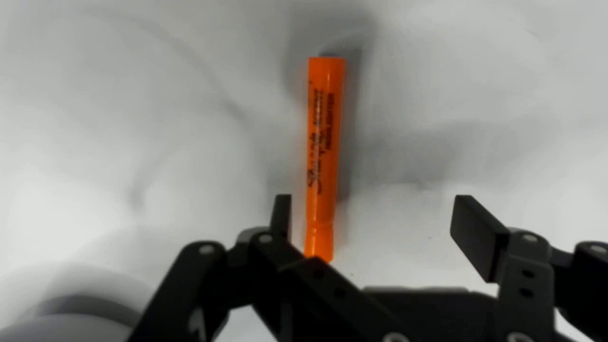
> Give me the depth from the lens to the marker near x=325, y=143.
18.8 centimeters
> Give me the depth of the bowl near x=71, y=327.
21.0 centimeters
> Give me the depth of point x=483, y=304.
9.1 centimeters
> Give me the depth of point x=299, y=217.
21.7 centimeters
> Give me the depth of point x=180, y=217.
22.2 centimeters
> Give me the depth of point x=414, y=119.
19.5 centimeters
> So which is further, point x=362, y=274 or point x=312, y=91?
point x=362, y=274
